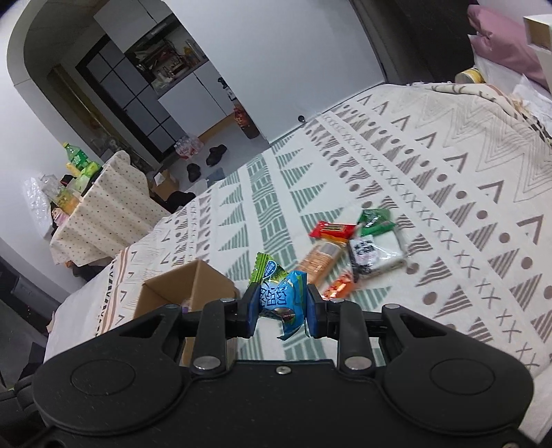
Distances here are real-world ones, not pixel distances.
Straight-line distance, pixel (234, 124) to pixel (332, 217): 2.4 meters.
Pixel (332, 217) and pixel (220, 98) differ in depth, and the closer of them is pixel (332, 217).
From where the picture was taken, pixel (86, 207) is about 0.8 meters away.
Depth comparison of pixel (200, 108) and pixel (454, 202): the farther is pixel (200, 108).
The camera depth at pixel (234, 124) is 2.5 meters.
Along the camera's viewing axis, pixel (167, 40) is 2.2 meters out.
